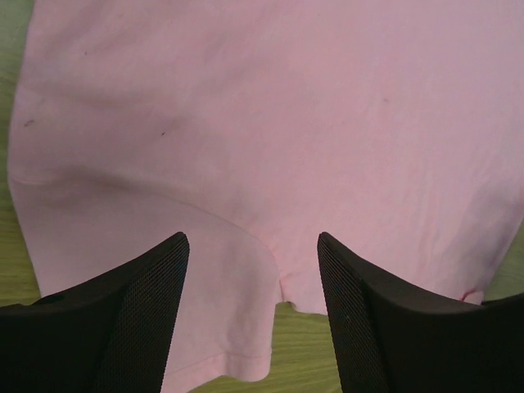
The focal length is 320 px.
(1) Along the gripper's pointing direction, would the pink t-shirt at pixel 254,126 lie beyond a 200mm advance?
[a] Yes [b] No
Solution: b
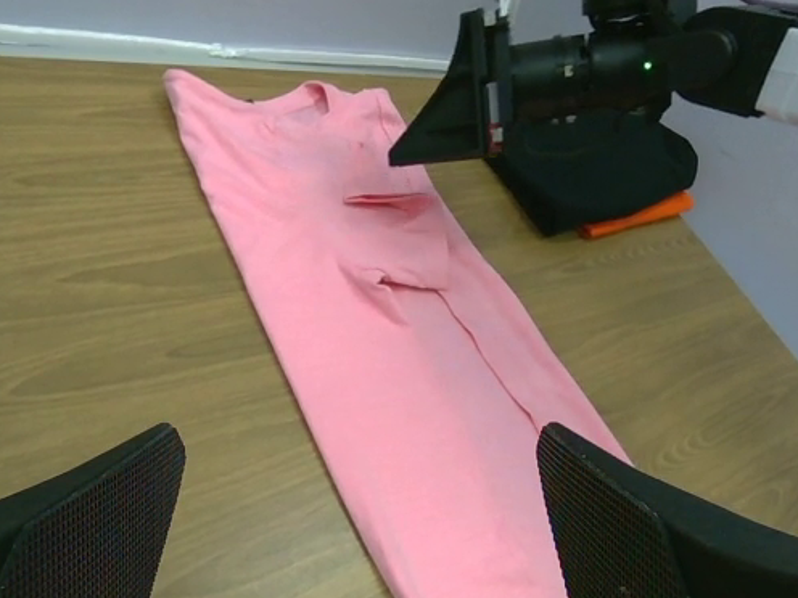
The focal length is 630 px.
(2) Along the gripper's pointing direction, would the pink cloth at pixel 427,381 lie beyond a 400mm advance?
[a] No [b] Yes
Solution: a
